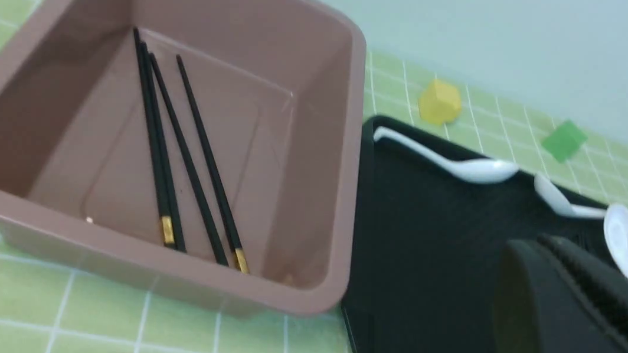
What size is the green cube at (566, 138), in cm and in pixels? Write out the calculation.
Actual size ≈ 4.6 cm
Endpoints: (551, 154), (577, 128)
Apparent size = √((577 - 551)² + (154 - 128)²) = 37 px
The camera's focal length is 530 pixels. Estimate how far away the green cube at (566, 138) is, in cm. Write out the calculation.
Distance from the camera = focal length · actual size / apparent size = 530 · 4.6 / 37 = 65.9 cm
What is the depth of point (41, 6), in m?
0.339
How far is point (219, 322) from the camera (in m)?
0.358
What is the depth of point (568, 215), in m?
0.603
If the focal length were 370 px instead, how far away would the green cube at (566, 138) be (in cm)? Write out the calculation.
Distance from the camera = focal length · actual size / apparent size = 370 · 4.6 / 37 = 46.0 cm
